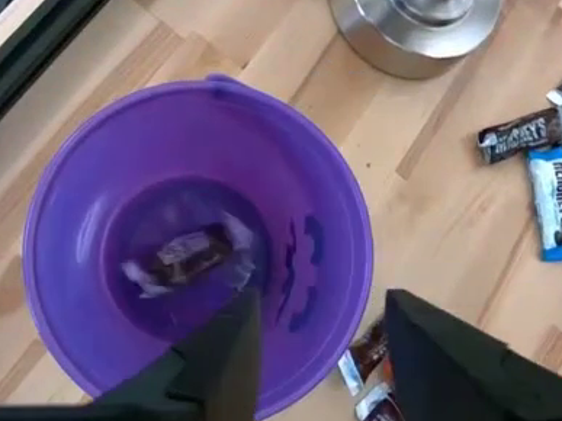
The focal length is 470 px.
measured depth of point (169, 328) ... 0.293 meters.
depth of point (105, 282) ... 0.288 meters.
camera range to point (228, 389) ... 0.067 meters.
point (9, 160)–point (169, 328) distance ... 0.143 meters.
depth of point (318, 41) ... 0.352 meters.
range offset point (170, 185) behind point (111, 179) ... 0.066 meters.
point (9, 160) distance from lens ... 0.290 meters.
